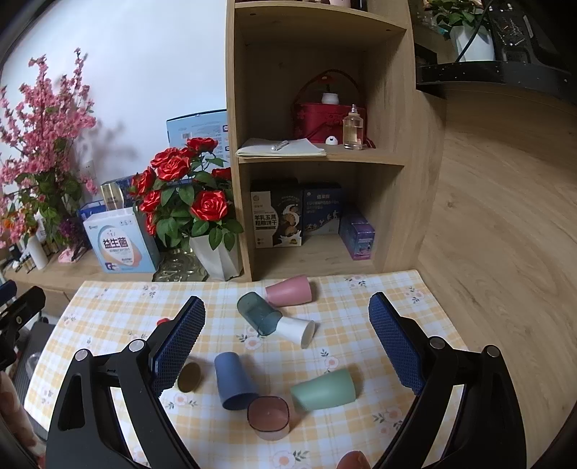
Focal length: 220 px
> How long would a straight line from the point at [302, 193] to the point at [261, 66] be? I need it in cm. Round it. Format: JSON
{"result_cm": 49}
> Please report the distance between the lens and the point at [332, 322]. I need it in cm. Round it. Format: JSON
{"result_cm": 50}
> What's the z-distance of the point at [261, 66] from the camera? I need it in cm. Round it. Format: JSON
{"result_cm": 61}
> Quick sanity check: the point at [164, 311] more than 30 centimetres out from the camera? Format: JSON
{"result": true}
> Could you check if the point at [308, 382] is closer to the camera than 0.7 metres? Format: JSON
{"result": true}
